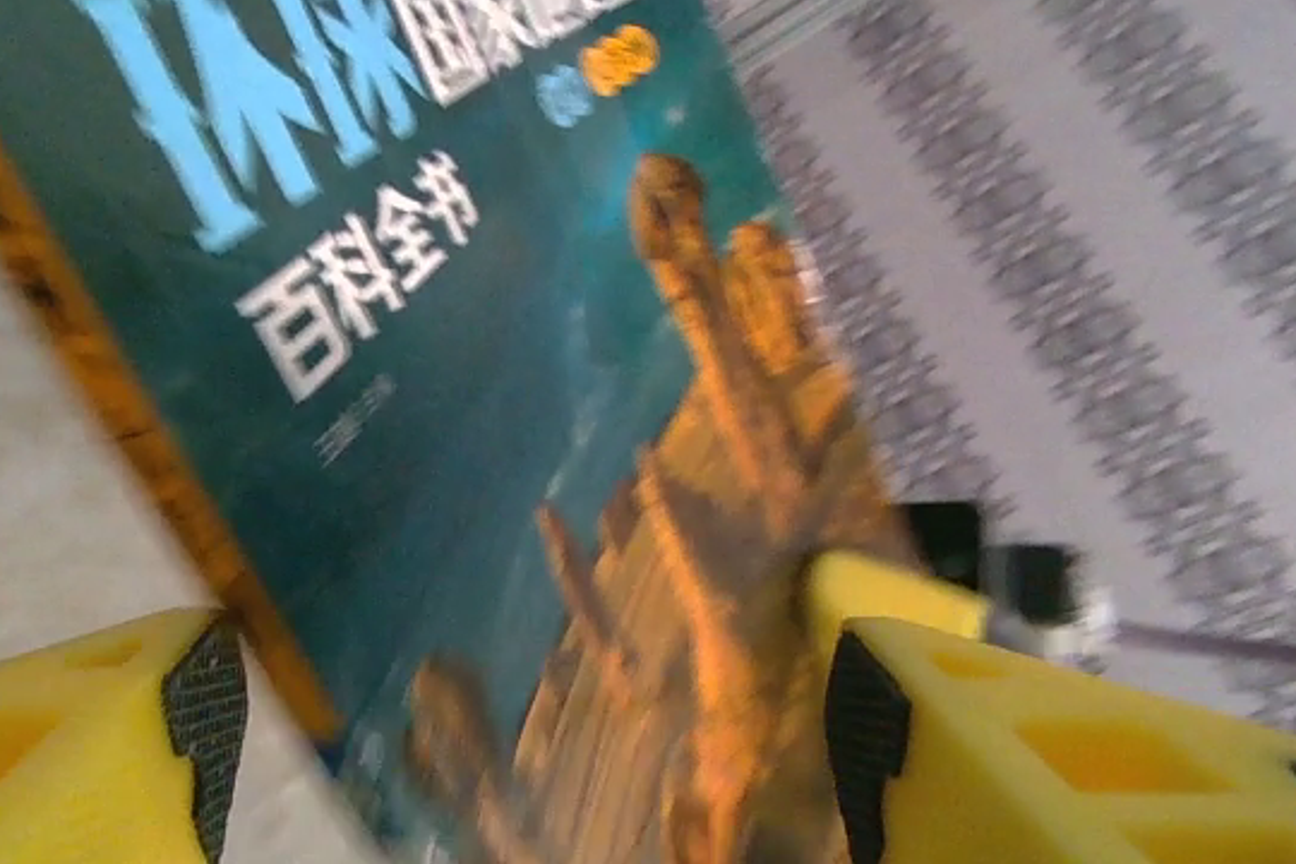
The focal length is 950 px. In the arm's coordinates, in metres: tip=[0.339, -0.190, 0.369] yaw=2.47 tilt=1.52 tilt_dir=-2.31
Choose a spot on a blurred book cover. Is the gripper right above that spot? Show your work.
Blurred book cover: at (474, 282)
Going straight down, the gripper lands at: (404, 719)
Error right in the image ≈ -0.020 m, after correcting for the viewing angle (in raw pixels, the point is right of the landing spot)
Error up in the image ≈ 0.046 m
Image right, in the arm's axes = (cos(yaw), sin(yaw)) = (cos(2.47), sin(2.47)) = (-0.783, 0.622)
Image up, in the arm's axes = (-sin(yaw), cos(yaw)) = (-0.622, -0.783)
Move = error right × image right + error up × image up = -0.020 × (-0.783, 0.622) + 0.046 × (-0.622, -0.783) = (-0.013, -0.048) m
Goal = tip + move = (0.339, -0.190) + (-0.013, -0.048) = (0.326, -0.238) m
Length of the move = √((-0.013)² + (-0.048)²) = 0.050 m
Lined up (within 0.02 m)? 0.050 ≥ 0.02, so no
